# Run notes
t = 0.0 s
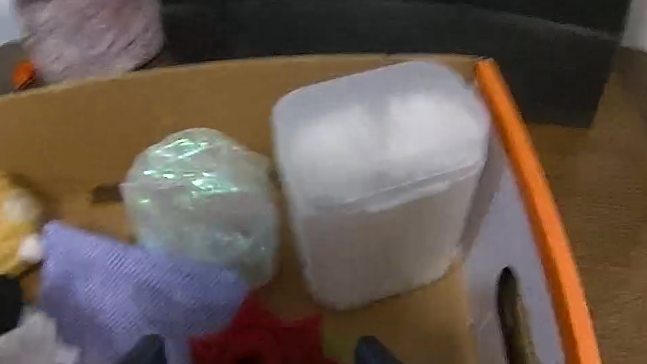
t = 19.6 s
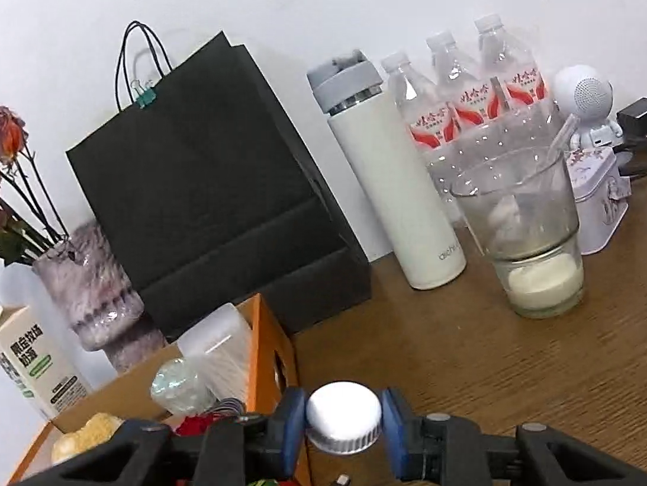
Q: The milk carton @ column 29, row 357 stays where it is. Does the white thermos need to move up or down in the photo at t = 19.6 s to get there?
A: Down
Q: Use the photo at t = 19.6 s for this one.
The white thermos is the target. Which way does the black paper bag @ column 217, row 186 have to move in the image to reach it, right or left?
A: Right
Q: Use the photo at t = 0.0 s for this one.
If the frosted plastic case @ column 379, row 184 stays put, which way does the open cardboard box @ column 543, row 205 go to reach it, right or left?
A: Left
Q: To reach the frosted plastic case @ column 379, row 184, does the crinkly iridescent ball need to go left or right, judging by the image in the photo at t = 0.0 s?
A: Right
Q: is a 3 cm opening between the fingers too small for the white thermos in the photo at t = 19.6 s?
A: Yes
